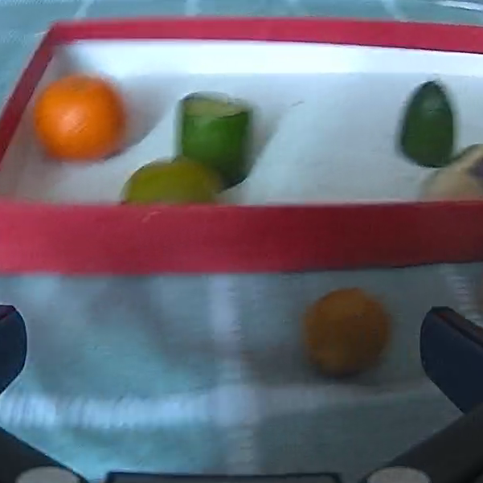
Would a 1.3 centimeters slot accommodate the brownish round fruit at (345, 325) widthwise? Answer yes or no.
no
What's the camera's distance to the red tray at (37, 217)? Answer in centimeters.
It's roughly 19.1 centimeters from the lens.
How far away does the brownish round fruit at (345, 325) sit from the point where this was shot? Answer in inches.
The brownish round fruit at (345, 325) sits about 6.7 inches away.
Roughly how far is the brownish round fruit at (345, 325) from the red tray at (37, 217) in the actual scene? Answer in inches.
Estimated: 4.1 inches.
